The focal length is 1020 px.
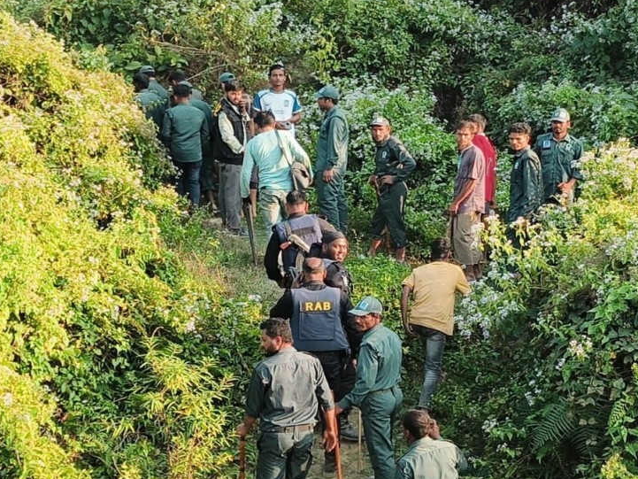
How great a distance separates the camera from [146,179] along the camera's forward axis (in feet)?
36.8

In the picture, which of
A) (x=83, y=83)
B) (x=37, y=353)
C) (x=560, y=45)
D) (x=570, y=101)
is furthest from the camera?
(x=560, y=45)

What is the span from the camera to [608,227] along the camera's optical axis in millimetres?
8414

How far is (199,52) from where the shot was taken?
15345 mm

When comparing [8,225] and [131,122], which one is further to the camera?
[131,122]

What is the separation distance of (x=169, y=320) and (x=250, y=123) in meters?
4.18

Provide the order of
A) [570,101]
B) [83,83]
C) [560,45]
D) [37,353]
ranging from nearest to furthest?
[37,353], [83,83], [570,101], [560,45]

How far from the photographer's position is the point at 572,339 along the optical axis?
768 cm

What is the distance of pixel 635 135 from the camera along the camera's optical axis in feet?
41.8

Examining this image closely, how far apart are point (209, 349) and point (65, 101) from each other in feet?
10.7

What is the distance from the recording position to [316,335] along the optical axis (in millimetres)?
8365

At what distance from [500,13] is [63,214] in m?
11.0

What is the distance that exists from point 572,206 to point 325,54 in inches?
291

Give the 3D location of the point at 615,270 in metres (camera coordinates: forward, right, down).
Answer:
(7.91, 2.31, 0.24)

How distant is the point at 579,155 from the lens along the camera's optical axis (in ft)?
35.0

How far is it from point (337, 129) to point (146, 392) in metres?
4.26

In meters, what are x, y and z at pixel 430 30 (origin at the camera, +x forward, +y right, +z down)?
(16.78, 1.84, -3.44)

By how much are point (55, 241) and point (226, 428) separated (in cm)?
213

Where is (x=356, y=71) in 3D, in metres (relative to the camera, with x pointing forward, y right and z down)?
(16.05, 0.58, -2.64)

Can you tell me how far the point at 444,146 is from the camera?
44.9 feet

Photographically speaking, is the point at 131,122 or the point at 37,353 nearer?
the point at 37,353

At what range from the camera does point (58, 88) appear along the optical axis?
1066 centimetres

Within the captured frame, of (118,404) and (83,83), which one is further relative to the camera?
(83,83)
